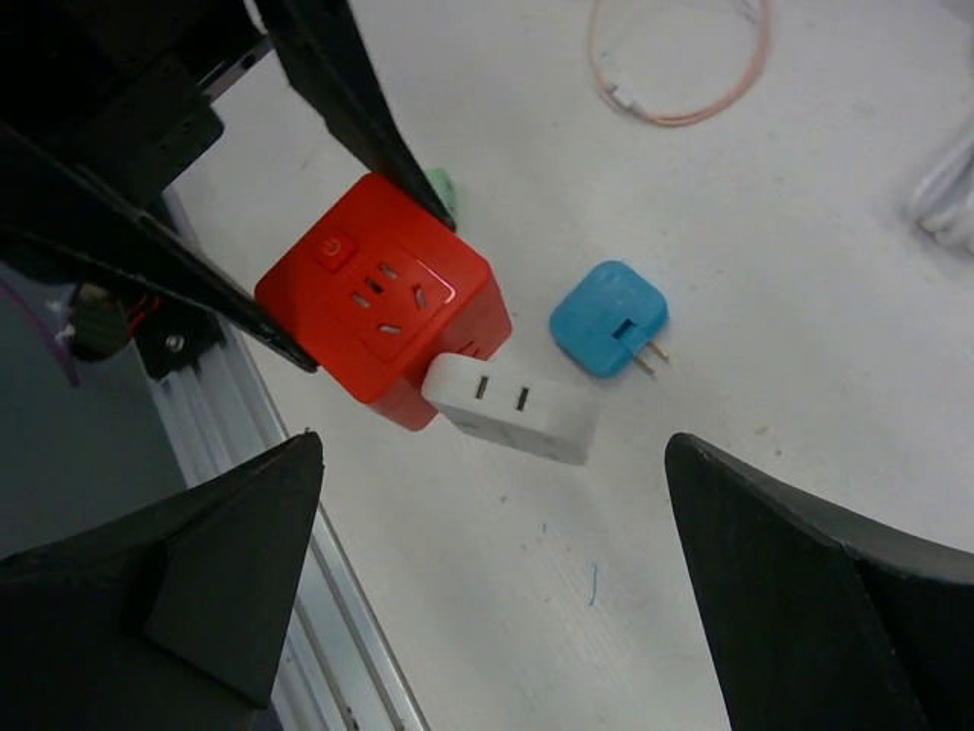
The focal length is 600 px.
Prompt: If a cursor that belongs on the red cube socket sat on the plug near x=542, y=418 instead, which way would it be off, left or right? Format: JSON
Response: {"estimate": "right"}

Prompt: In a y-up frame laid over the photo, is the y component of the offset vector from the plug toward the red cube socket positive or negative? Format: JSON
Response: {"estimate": "positive"}

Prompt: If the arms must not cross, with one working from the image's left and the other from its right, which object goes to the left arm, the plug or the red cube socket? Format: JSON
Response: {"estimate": "the red cube socket"}

